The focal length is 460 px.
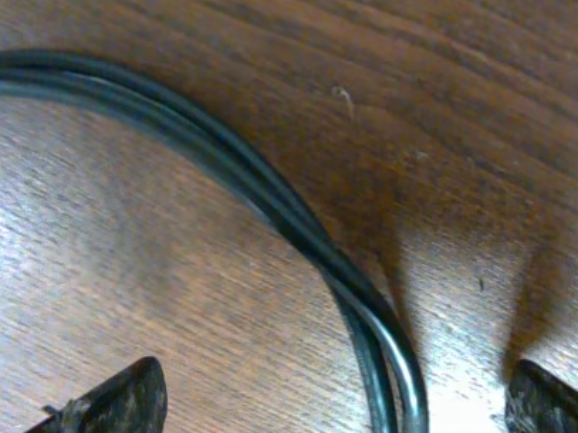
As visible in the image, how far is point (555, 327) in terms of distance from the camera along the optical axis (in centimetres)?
9.0

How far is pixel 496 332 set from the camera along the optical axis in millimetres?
93

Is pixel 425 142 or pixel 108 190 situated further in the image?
pixel 108 190

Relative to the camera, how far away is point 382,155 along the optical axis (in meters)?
0.090

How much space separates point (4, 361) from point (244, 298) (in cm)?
7.1

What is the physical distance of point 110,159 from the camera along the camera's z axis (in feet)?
0.345

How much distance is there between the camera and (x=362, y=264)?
0.317 feet

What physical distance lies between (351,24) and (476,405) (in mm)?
85

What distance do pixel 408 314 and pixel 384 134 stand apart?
0.039 metres

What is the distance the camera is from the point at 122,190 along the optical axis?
0.106 meters

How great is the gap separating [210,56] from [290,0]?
0.019 m

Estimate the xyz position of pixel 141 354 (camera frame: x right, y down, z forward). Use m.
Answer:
(-0.036, 0.034, 0.117)

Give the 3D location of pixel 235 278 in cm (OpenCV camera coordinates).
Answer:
(-1.2, 1.4, 10.5)

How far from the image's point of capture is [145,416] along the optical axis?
86mm

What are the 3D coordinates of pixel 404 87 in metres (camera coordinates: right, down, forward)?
(0.022, -0.024, 0.086)

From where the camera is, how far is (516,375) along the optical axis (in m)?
0.086

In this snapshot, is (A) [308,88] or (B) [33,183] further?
(B) [33,183]

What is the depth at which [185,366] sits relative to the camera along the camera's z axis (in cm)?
11.5

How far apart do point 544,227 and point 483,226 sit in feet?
0.038

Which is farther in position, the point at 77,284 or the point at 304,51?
the point at 77,284

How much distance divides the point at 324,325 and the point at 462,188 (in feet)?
0.139
